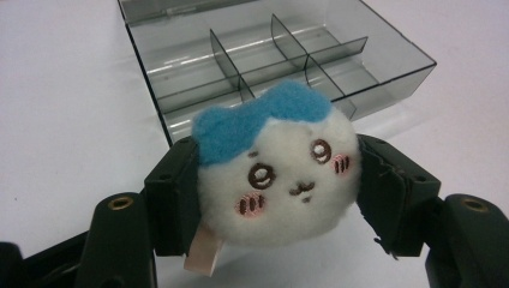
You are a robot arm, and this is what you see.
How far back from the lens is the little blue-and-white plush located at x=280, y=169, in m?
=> Roughly 0.074m from the viewpoint.
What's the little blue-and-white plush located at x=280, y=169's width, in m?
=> roughly 0.050m
